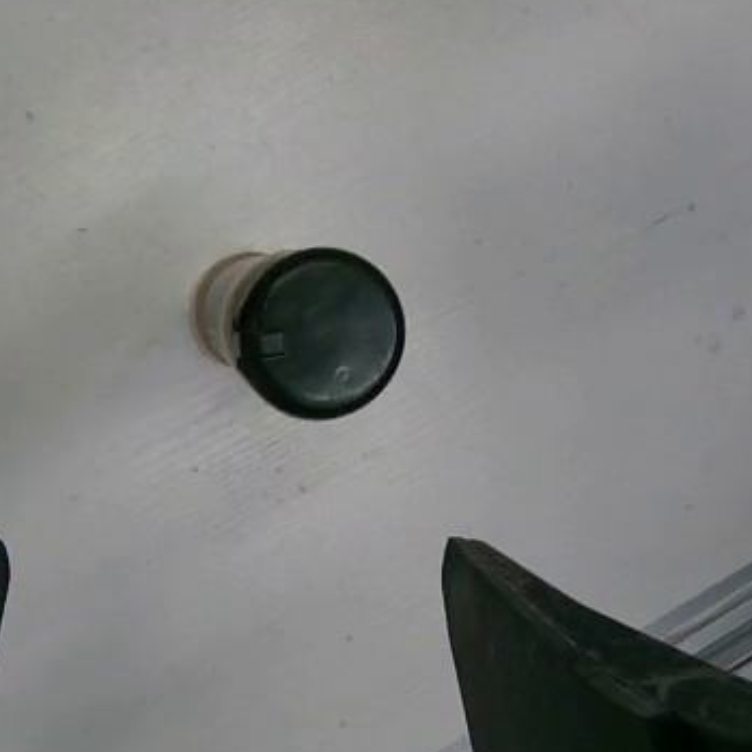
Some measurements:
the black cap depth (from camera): 19.4 centimetres
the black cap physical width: 3.8 centimetres
